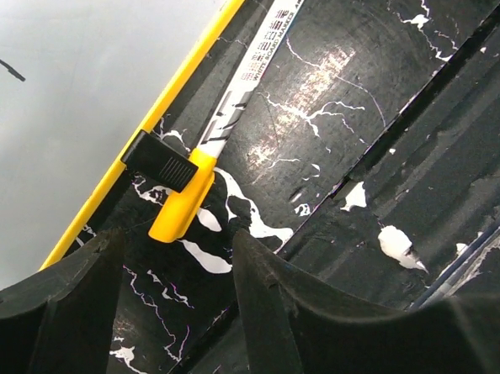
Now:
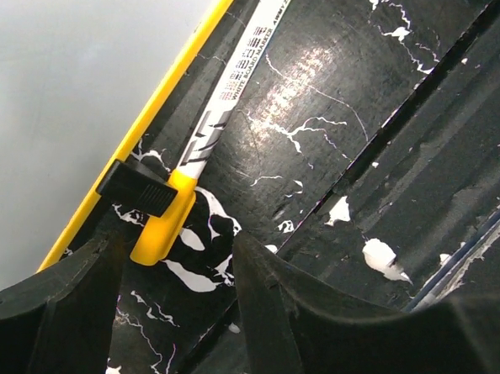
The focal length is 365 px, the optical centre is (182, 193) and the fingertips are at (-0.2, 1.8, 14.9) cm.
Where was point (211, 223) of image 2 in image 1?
[229, 204]
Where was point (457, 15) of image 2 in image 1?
[476, 4]
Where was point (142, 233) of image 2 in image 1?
[161, 210]
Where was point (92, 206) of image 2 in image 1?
[115, 178]
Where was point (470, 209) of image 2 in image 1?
[488, 199]
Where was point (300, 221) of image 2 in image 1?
[316, 205]
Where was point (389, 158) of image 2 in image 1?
[406, 145]
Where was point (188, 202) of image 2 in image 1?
[207, 181]
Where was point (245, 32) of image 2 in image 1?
[267, 16]
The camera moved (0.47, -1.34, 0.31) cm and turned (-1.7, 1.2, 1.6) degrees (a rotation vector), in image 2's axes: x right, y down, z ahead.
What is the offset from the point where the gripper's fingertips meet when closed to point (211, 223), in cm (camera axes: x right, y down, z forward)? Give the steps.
Same point in image 1: (229, 204)
Lens distortion: small
With the camera's turn undone = (229, 204) rotated by (1.7, -1.2, -1.6) degrees = (221, 192)
Disparity in y = 192 - 223 = -31 px
Pixels from centre = 192 - 193 = -1 px
Depth = (focal length * move down - pixels from centre * move ahead) / disparity = (365 * (-1.34) - (-1) * 0.31) / (-31) = (-489.1 - (-0.31)) / (-31) = -488.79 / (-31) = 15.8 cm
Right of the camera = (x - centre x) * depth / focal length = (211 - 182) * 15.8 / 365 = 1.3 cm
Down from the camera = (y - centre y) * depth / focal length = (223 - 193) * 15.8 / 365 = 1.3 cm
From the fingertips = (right, down, depth) - fingertips = (1.3, 1.3, 15.8) - (-0.2, 1.8, 14.9) = (1.5, -0.5, 0.9) cm
Is that point where the fingertips would close? maybe
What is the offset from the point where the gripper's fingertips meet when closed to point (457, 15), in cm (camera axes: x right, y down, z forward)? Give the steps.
Same point in image 1: (476, 4)
Lens distortion: small
With the camera's turn undone = (476, 4) rotated by (1.7, -1.2, -1.6) degrees = (463, -15)
Disparity in y = -15 - 15 = -30 px
Pixels from centre = -15 - 193 = -208 px
Depth = (focal length * move down - pixels from centre * move ahead) / disparity = (365 * (-1.34) - (-208) * 0.31) / (-30) = (-489.1 - (-64.48)) / (-30) = -424.62 / (-30) = 14.2 cm
Right of the camera ≈ 10.9 cm
Down from the camera ≈ -7.0 cm
From the fingertips = (right, down, depth) - fingertips = (10.9, -7.0, 14.2) - (-0.2, 1.8, 14.9) = (11.1, -8.8, -0.7) cm
Is that point where the fingertips would close? no
